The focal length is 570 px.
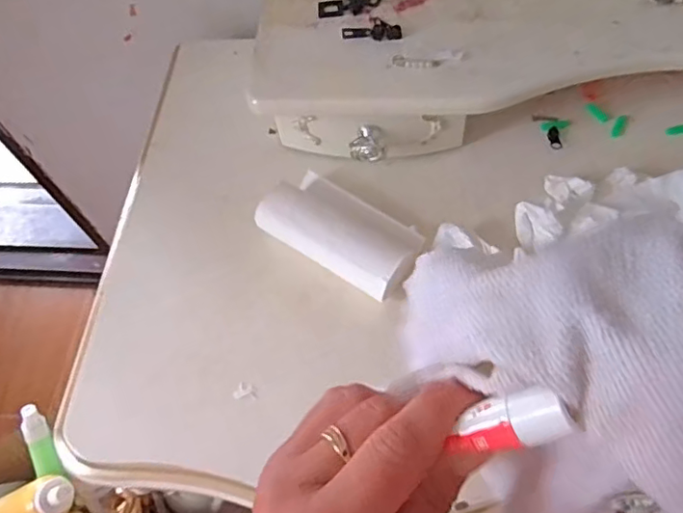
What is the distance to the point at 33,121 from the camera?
874 mm

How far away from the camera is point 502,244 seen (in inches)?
18.29

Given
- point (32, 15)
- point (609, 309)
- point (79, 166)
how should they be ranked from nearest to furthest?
point (609, 309) → point (32, 15) → point (79, 166)

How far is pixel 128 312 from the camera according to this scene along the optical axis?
496 mm

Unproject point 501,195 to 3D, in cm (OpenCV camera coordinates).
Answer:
(14.4, -5.6, 50.7)

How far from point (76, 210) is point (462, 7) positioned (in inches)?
32.77

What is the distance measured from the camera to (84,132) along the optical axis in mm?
872

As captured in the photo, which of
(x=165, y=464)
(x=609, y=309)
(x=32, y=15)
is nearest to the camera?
(x=609, y=309)

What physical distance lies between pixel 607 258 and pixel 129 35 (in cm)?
68.1

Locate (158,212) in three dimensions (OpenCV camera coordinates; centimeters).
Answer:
(-16.9, -4.2, 53.8)

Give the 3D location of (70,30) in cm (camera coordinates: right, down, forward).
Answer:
(-34.1, -28.6, 71.4)

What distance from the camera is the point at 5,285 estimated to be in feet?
4.762

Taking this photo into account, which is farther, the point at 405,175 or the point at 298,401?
the point at 405,175

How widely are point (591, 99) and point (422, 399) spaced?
45.1 centimetres

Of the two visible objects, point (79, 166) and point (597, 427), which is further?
point (79, 166)

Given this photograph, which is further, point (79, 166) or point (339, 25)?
point (79, 166)

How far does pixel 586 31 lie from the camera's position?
457 mm

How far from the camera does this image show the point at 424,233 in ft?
1.595

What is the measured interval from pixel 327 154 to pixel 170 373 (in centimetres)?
23.1

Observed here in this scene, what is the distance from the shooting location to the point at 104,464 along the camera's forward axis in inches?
17.15

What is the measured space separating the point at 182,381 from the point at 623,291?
0.367 meters

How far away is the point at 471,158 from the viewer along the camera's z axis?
1.737 ft

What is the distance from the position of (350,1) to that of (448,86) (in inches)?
5.15
